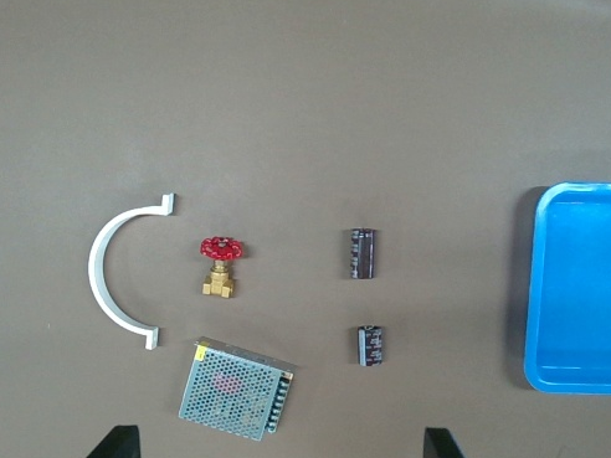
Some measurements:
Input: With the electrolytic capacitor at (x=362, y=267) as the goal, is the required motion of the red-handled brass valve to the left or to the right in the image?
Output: right
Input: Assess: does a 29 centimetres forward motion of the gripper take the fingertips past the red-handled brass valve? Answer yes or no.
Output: no
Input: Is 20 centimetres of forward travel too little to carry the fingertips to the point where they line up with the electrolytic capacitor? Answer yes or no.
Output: yes
